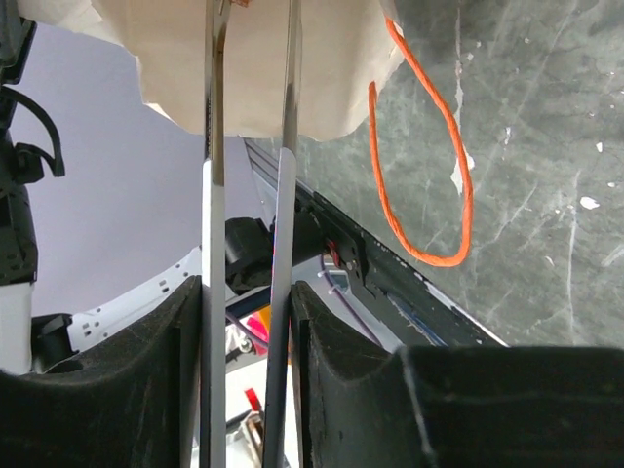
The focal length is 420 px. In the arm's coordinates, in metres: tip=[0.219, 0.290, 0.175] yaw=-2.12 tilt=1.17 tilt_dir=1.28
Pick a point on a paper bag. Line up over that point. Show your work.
Paper bag: pixel (352, 56)
Going straight down, the gripper lands at: (608, 135)
Offset right in the image: about -0.107 m
Offset up in the image: about -0.022 m, ignoring height (the point only appears above the landing spot because of the viewpoint)
Image right, in the arm's axes = (cos(yaw), sin(yaw)) = (cos(-2.12), sin(-2.12)) = (-0.522, -0.853)
Image up, in the arm's axes = (-sin(yaw), cos(yaw)) = (0.853, -0.522)
Move = offset right * image right + offset up * image up = -0.107 * (-0.522, -0.853) + (-0.022) * (0.853, -0.522) = (0.037, 0.103) m
New position = tip + move = (0.219, 0.290) + (0.037, 0.103) = (0.256, 0.393) m
Length of the move = sqrt(0.037^2 + 0.103^2) = 0.109 m
Already lined up (within 0.02 m)? 0.109 >= 0.02, so no
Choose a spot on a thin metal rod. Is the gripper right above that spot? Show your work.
Thin metal rod: pixel (286, 179)
Going straight down, the gripper lands at: (608, 135)
Offset right in the image: about -0.015 m
Offset up in the image: about 0.033 m, ignoring height (the point only appears below the landing spot because of the viewpoint)
Image right, in the arm's axes = (cos(yaw), sin(yaw)) = (cos(-2.12), sin(-2.12)) = (-0.522, -0.853)
Image up, in the arm's axes = (-sin(yaw), cos(yaw)) = (0.853, -0.522)
Move = offset right * image right + offset up * image up = -0.015 * (-0.522, -0.853) + 0.033 * (0.853, -0.522) = (0.036, -0.004) m
New position = tip + move = (0.219, 0.290) + (0.036, -0.004) = (0.255, 0.286) m
Length of the move = sqrt(0.036^2 + (-0.004)^2) = 0.036 m
Lined up (within 0.02 m)? 0.036 >= 0.02, so no
